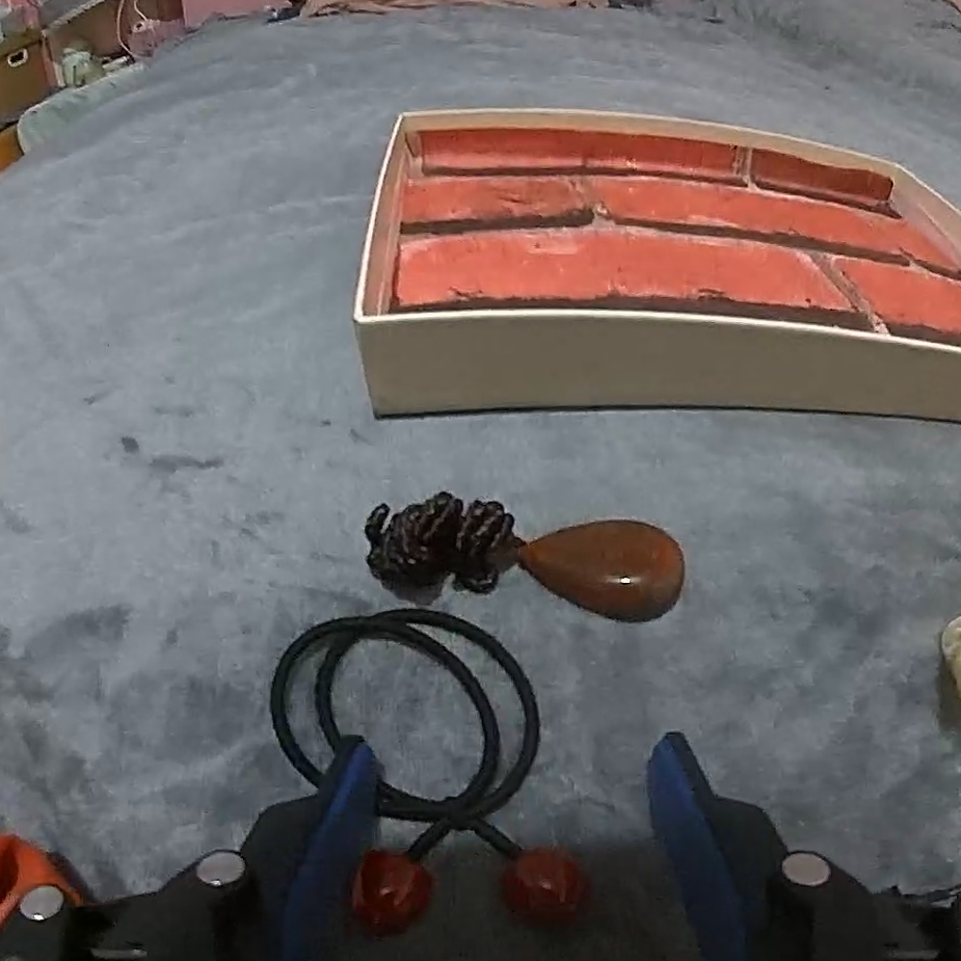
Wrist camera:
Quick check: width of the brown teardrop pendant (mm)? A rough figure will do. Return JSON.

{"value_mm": 23}

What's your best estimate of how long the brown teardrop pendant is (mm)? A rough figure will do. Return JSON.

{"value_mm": 37}

